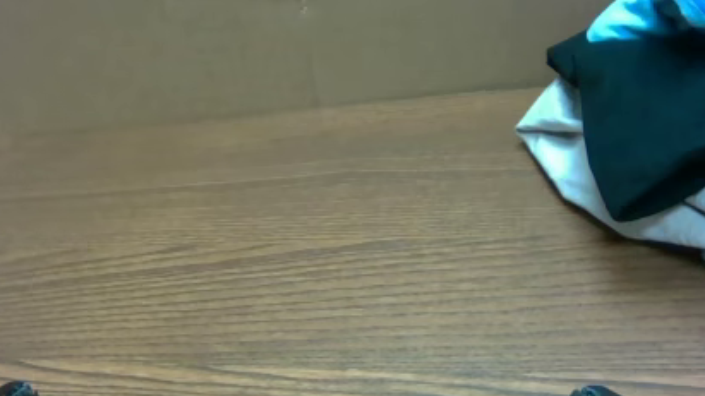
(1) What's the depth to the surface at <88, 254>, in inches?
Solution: About 17.5in.
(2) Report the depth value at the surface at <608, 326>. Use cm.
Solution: Estimated at 32.1cm.
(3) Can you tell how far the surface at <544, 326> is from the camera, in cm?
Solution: I'd estimate 32.6cm.
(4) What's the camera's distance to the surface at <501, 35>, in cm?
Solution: It's 57.6cm away.
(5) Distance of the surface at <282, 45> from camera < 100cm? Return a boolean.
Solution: true
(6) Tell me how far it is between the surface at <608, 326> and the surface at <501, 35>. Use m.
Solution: That's roughly 0.347m.
